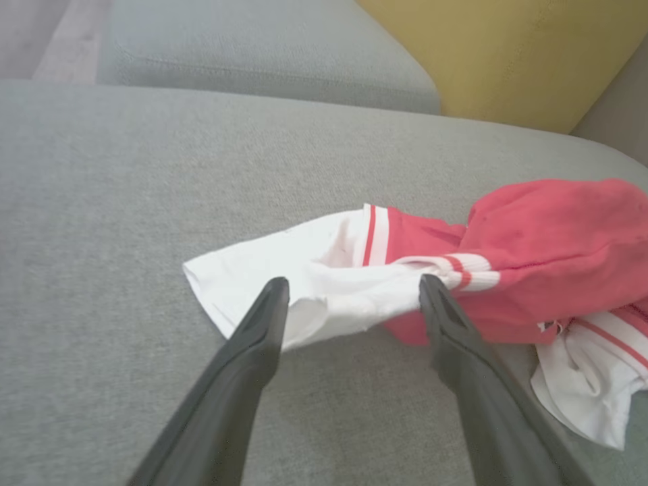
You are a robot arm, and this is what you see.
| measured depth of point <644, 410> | 0.18m. |
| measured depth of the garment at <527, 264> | 0.11m. |
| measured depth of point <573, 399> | 0.16m. |
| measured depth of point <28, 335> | 0.14m. |
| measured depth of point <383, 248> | 0.20m. |
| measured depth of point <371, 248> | 0.20m. |
